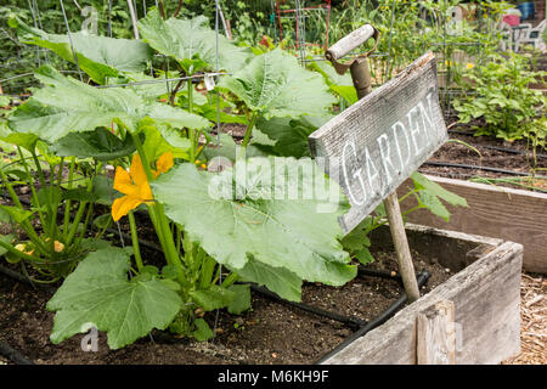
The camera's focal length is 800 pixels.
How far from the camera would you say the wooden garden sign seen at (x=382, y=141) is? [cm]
151 cm

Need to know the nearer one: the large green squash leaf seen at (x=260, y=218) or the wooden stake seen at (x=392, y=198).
the large green squash leaf

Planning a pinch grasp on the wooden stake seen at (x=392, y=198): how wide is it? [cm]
3 cm

